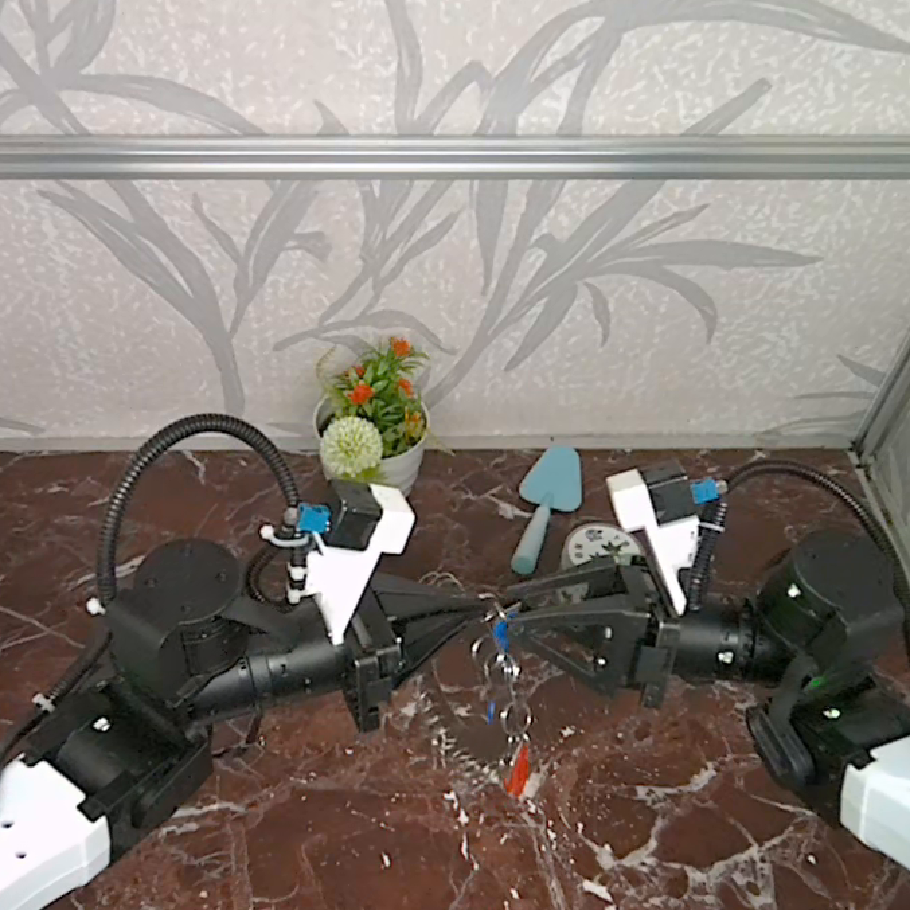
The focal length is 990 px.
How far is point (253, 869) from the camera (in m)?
0.896
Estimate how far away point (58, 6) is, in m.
0.886
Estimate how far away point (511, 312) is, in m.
1.150
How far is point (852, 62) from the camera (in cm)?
93.3
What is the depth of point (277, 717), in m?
0.998
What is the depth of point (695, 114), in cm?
96.9
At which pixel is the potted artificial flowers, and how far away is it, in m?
(371, 424), 1.051 m
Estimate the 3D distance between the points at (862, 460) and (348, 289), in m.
0.691
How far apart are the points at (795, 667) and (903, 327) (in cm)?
74.4
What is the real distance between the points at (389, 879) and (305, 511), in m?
0.480
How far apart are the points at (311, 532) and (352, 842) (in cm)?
45.3
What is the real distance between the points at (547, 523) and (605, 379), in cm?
21.3
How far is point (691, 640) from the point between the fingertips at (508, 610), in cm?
11.8
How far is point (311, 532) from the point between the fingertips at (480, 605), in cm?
13.7
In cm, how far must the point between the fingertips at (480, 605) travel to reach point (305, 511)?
15.2
